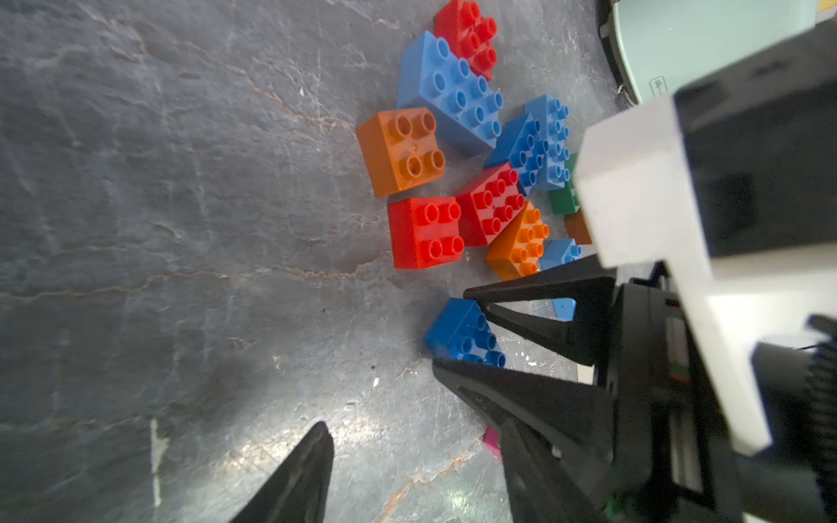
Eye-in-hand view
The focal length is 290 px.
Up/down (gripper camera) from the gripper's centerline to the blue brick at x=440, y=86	Up
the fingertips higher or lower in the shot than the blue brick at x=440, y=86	Lower
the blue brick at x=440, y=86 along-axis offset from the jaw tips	105 millimetres
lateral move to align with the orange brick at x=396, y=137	8 millimetres to the left
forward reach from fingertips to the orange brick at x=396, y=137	72 millimetres
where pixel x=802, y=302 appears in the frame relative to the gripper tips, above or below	Above
